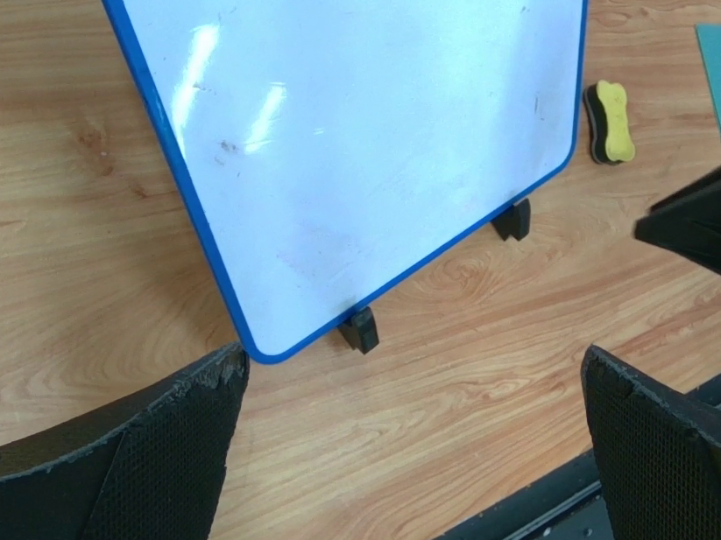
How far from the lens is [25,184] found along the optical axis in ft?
1.00

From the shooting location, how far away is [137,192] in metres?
0.33

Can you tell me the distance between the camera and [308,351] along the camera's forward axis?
1.162 feet

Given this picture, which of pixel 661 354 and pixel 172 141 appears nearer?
pixel 172 141

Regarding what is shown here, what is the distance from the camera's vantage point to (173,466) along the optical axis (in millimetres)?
108

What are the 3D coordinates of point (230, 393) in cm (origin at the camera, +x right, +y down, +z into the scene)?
(-3.1, 3.0, 13.9)

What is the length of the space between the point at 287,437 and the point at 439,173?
0.18 meters

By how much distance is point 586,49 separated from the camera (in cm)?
50.6

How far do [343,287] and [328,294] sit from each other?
0.036 feet

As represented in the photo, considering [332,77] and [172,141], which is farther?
[332,77]

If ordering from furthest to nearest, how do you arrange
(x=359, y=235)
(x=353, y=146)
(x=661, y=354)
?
1. (x=661, y=354)
2. (x=359, y=235)
3. (x=353, y=146)

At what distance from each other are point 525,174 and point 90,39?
0.28 m

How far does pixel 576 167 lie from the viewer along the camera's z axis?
477mm

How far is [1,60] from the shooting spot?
0.31 metres

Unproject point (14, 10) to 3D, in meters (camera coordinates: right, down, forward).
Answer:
(-0.178, -0.135, 0.314)

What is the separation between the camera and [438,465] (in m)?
0.38

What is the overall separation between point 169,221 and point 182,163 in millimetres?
118

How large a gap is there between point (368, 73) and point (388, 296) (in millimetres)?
160

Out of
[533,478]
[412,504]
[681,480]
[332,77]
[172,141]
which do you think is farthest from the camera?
[533,478]

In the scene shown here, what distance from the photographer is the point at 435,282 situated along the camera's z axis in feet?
1.31

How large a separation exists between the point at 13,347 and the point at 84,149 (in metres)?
0.11

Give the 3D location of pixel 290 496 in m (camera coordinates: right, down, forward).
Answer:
(-0.041, 0.134, 0.336)

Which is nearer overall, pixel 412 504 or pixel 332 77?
pixel 332 77
